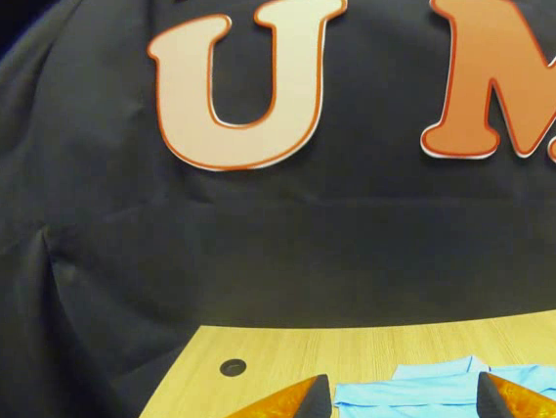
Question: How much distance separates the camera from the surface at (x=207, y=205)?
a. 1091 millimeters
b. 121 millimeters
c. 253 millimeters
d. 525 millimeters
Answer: d.

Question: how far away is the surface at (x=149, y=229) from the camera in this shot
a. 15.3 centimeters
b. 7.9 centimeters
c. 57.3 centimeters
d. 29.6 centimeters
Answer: c.

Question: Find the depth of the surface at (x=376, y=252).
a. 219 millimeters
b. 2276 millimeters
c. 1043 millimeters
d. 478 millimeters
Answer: d.

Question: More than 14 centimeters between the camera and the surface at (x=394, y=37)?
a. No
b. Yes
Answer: b.

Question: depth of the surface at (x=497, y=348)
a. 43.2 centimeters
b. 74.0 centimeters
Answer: a.

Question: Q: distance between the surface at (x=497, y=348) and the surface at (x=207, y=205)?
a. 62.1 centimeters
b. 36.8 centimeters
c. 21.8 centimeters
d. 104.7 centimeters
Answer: a.

